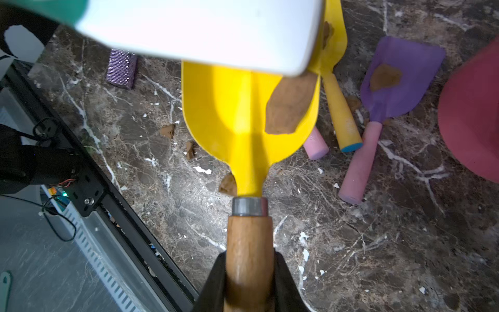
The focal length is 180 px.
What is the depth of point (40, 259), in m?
0.35
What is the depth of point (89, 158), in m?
0.34
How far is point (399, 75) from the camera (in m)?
0.22
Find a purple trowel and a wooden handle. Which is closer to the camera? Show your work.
Purple trowel: pixel (416, 59), depth ≈ 21.5 cm
Wooden handle: pixel (250, 247), depth ≈ 7.1 cm
Compare the depths: 7.1 < 21.5
Closer to the camera: wooden handle
